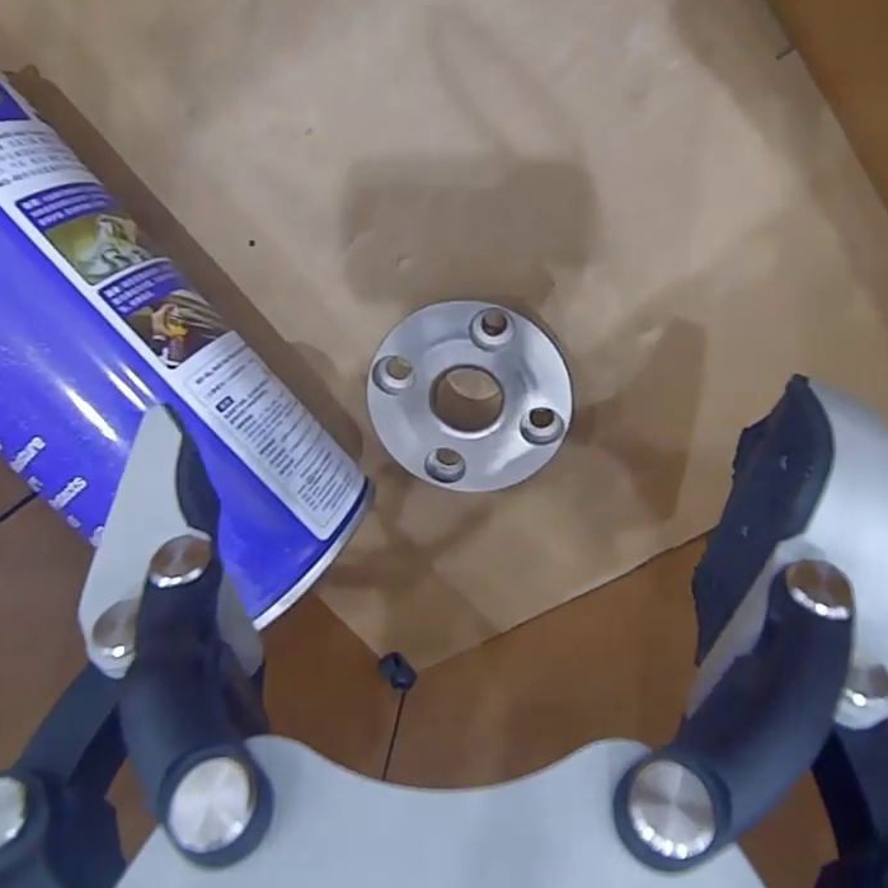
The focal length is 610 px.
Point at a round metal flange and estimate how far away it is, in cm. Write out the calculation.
Location: (470, 399)
Opposite edges: (367, 395), (572, 395)
Apparent size = 572 - 367 = 205 px
Physical size ~ 5.6 cm
Depth = focal length * physical size / apparent size = 610 * 5.6 / 205 = 16.7 cm
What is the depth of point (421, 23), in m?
0.152
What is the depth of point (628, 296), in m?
0.172
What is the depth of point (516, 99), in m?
0.157
